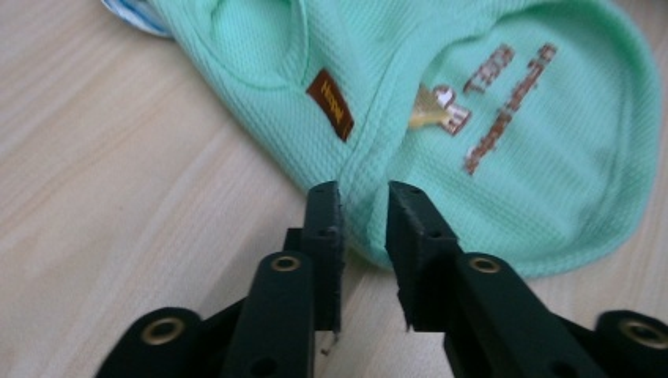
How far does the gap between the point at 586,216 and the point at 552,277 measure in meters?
0.027

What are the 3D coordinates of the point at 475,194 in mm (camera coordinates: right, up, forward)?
(49, -2, 116)

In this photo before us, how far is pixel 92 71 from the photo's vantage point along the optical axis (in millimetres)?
146

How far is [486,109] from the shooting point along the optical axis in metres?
0.134

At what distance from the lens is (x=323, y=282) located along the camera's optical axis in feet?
0.240

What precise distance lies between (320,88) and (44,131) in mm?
111

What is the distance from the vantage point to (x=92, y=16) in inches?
6.18

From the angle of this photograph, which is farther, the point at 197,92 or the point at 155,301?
the point at 197,92

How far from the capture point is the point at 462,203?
117 millimetres

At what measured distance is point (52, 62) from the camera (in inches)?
5.74

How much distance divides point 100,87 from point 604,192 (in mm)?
207

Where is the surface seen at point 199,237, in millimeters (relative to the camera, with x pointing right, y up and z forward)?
(-48, -18, 124)

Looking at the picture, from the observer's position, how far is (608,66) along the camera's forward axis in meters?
0.155

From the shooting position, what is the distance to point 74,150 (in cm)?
13.2

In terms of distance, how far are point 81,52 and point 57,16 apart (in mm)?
25

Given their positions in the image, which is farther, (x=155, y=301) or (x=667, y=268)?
(x=667, y=268)

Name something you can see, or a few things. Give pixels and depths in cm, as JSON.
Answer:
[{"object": "small brown tab label", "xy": [330, 103], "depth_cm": 11.7}, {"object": "mint-green waffle-knit garment", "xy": [487, 118], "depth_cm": 13.2}]
